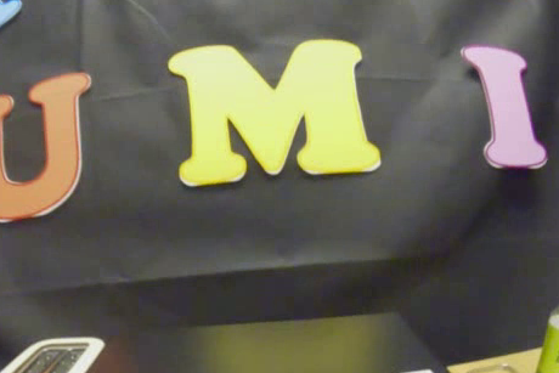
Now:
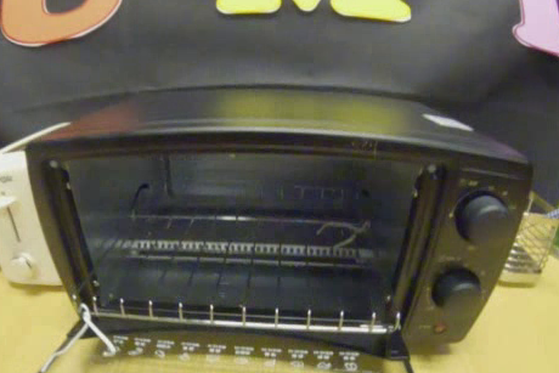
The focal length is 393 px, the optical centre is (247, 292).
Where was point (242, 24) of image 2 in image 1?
[209, 198]
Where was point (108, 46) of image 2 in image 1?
[74, 227]
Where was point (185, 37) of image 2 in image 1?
[151, 216]
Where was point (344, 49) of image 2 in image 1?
[316, 216]
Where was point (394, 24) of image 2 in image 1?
[364, 175]
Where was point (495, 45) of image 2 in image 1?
[467, 176]
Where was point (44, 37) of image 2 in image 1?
[8, 212]
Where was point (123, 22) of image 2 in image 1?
[85, 198]
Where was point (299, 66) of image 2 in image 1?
[271, 244]
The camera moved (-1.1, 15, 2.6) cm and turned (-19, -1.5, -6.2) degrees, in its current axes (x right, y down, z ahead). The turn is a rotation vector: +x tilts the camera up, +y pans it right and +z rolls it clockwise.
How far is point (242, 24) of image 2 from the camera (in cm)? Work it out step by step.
Same point in image 1: (209, 198)
Lens distortion: too large to triangulate
Depth by eye ≈ 51.5 cm
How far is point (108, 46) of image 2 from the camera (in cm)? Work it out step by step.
Same point in image 1: (74, 227)
Lens distortion: too large to triangulate
Depth by eye ≈ 53.5 cm
